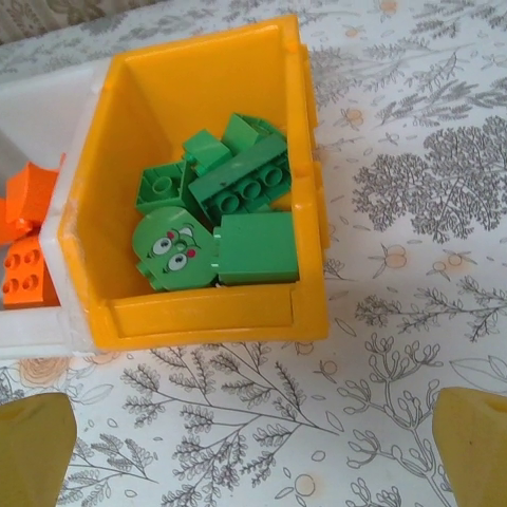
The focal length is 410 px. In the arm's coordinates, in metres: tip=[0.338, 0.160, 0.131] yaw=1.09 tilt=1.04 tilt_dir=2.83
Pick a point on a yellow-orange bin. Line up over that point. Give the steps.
Yellow-orange bin: at (167, 92)
Spot straight below the gripper: (321, 464)
Error right in the image ≈ -0.069 m
Error up in the image ≈ 0.214 m
Image right, in the arm's axes = (cos(yaw), sin(yaw)) = (cos(1.09), sin(1.09)) = (0.462, 0.887)
Image up, in the arm's axes = (-sin(yaw), cos(yaw)) = (-0.887, 0.462)
Move = error right * image right + error up * image up = -0.069 * (0.462, 0.887) + 0.214 * (-0.887, 0.462) = (-0.222, 0.038) m
New position = tip + move = (0.338, 0.160) + (-0.222, 0.038) = (0.116, 0.198) m
Distance to move = sqrt((-0.222)^2 + 0.038^2) = 0.225 m
Lined up to begin with (within 0.02 m)? 0.225 >= 0.02, so no
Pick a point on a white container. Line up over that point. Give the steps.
White container: at (0, 127)
Spot straight below the gripper: (321, 464)
Error right in the image ≈ -0.201 m
Error up in the image ≈ 0.220 m
Image right, in the arm's axes = (cos(yaw), sin(yaw)) = (cos(1.09), sin(1.09)) = (0.462, 0.887)
Image up, in the arm's axes = (-sin(yaw), cos(yaw)) = (-0.887, 0.462)
Move = error right * image right + error up * image up = -0.201 * (0.462, 0.887) + 0.220 * (-0.887, 0.462) = (-0.288, -0.077) m
New position = tip + move = (0.338, 0.160) + (-0.288, -0.077) = (0.050, 0.083) m
Distance to move = sqrt((-0.288)^2 + (-0.077)^2) = 0.298 m
Lined up to begin with (within 0.02 m)? 0.298 >= 0.02, so no
